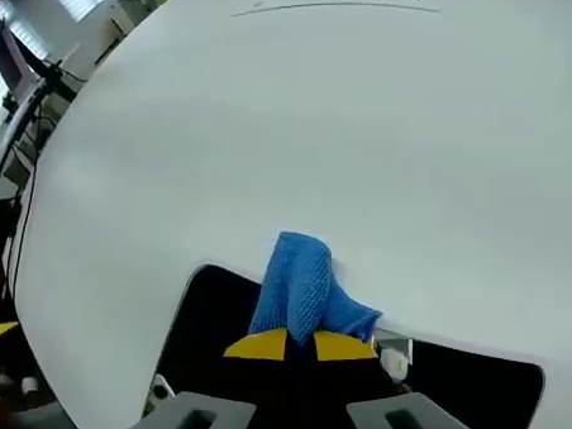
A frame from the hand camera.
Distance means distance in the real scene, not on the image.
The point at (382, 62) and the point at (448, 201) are 6 inches apart.
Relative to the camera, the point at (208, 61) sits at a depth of 11 inches.
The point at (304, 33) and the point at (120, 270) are 12 inches apart.
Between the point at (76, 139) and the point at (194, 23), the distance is 12 inches.
